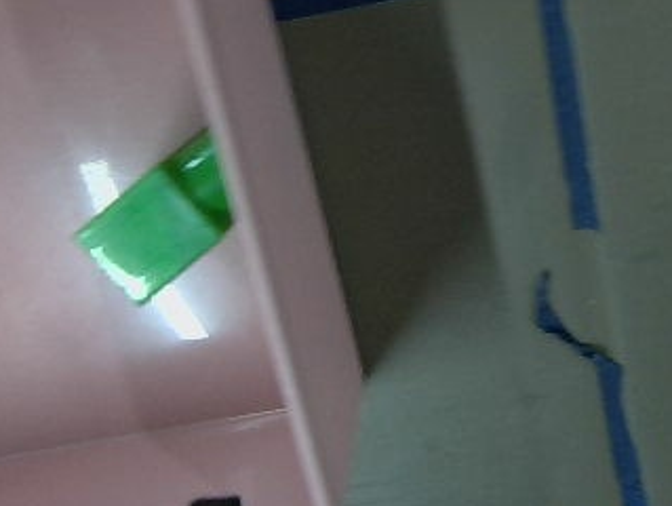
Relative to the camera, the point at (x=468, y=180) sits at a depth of 36.2 centimetres.
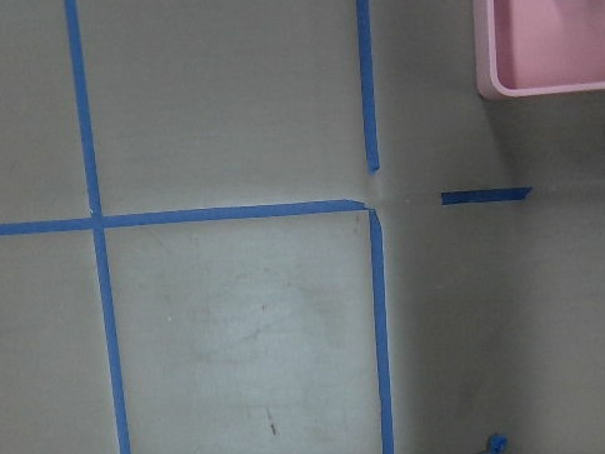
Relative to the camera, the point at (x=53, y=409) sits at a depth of 53.9 centimetres.
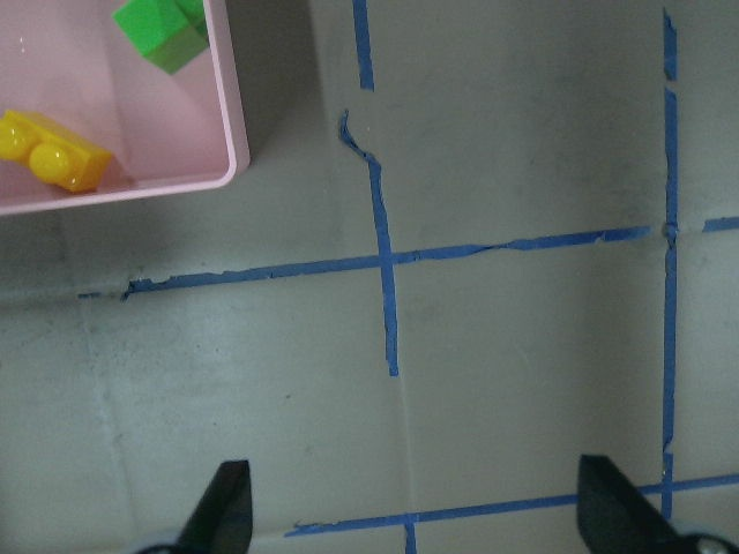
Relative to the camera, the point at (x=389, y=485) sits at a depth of 47.9 centimetres.
